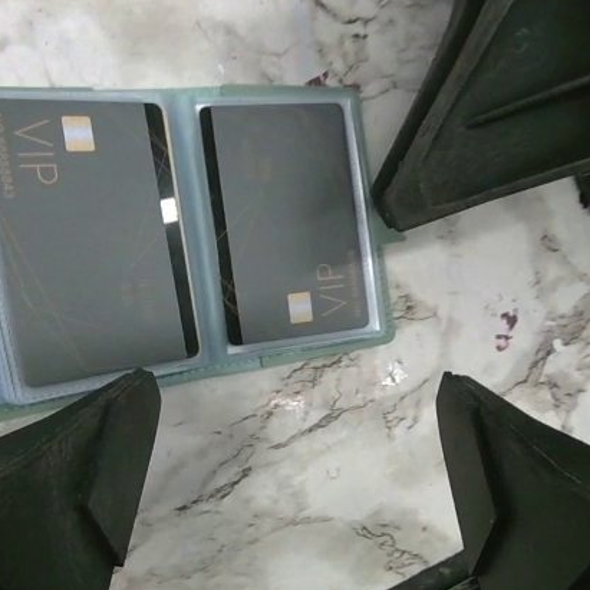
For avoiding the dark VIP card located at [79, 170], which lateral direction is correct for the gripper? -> right
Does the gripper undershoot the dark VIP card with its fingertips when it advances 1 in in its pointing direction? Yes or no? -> yes
